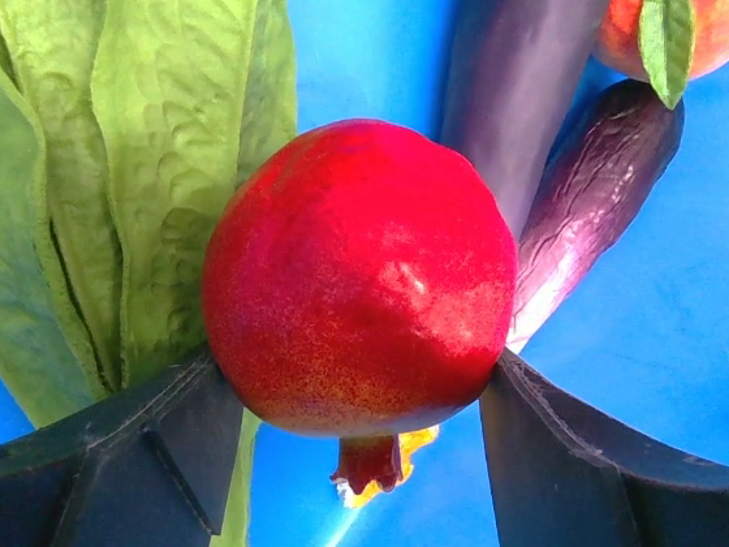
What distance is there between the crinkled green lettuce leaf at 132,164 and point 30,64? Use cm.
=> 3.1
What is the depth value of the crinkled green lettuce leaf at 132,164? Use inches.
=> 5.2
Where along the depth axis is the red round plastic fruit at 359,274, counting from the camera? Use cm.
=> 10.8
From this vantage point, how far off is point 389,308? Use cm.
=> 10.9
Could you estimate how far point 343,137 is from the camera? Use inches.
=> 4.8
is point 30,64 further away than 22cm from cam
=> no
